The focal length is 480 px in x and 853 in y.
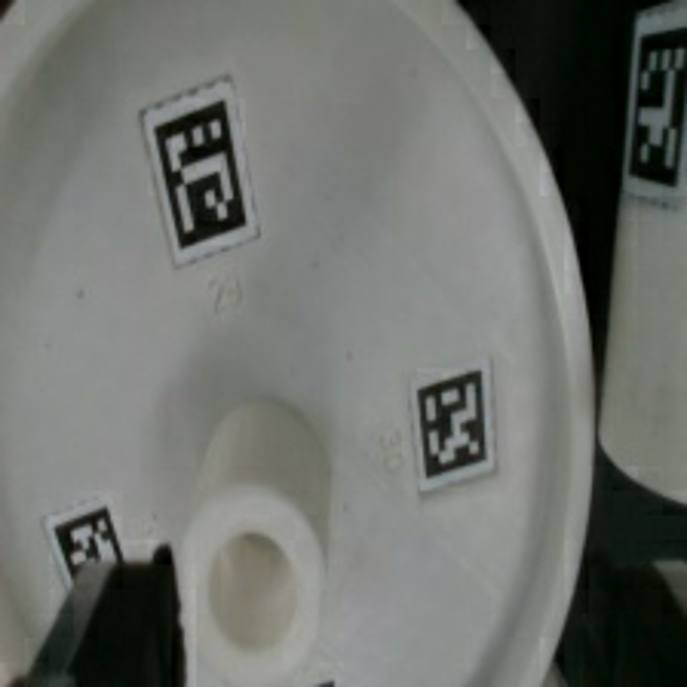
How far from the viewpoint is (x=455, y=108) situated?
12.1cm

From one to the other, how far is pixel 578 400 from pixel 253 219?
0.303ft

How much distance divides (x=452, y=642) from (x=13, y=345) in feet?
0.49

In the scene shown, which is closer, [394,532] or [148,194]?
[148,194]

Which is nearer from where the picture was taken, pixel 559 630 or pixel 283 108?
pixel 283 108

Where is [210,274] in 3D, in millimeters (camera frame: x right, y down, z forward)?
(-38, -10, 133)

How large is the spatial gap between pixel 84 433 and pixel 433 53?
120mm

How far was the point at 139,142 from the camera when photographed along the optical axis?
0.404 ft

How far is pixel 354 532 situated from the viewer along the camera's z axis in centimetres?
16.0

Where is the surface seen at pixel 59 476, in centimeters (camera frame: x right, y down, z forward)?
(-9.0, 2.4, 15.2)

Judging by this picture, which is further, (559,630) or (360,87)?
(559,630)

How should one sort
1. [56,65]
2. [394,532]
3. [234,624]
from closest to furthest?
[56,65], [234,624], [394,532]

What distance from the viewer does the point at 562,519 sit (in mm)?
145

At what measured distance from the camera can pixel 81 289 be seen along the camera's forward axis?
0.14m

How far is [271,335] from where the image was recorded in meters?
0.14

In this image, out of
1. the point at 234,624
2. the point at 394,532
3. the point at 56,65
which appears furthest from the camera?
the point at 394,532

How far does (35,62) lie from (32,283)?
0.04 meters

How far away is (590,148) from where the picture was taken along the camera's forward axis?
132 mm

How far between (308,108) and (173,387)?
0.06 metres

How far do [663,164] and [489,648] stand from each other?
0.346ft

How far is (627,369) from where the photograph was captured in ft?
0.40

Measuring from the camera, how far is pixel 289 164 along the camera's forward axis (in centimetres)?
12.5

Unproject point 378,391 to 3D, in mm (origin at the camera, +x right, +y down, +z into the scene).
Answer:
(9, 9, 144)
